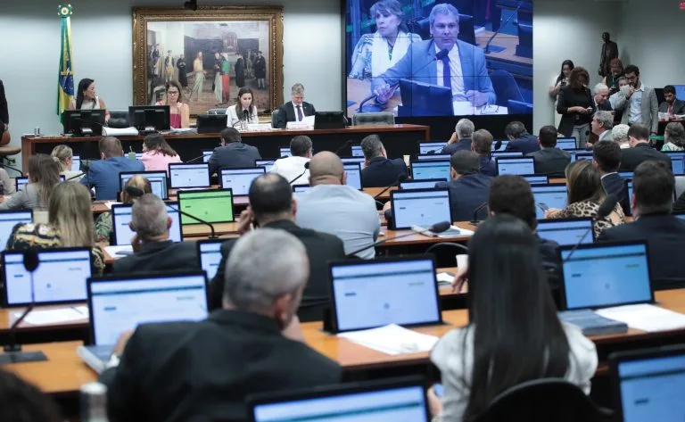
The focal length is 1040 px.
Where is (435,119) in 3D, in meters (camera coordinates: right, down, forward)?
(1.60, -1.56, 17.91)

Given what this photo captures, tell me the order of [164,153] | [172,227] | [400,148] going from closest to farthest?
[172,227]
[164,153]
[400,148]

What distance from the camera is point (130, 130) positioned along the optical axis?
13.1 metres

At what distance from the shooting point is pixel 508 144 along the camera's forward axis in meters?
12.2

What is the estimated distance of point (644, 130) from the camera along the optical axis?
9734 mm

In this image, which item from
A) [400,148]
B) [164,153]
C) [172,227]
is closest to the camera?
[172,227]

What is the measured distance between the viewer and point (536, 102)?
19.3 meters

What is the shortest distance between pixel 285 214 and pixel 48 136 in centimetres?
929

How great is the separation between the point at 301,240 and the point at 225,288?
6.05ft

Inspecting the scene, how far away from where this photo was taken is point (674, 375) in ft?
8.58

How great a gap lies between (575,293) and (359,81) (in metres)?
13.4

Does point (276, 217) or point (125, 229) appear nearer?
point (276, 217)

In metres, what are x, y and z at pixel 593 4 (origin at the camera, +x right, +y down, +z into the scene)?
(4.73, -3.90, 19.69)

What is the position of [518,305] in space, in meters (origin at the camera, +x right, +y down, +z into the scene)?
(0.44, 0.24, 2.60)

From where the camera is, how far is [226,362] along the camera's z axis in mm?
2414

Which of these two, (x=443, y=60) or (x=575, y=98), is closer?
(x=575, y=98)

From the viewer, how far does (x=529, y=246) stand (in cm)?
267

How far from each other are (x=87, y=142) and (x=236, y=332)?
10932mm

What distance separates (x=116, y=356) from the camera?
10.8ft

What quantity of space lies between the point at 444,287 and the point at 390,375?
114 centimetres

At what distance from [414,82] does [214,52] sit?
11.2 feet

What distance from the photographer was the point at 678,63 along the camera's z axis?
1798 centimetres
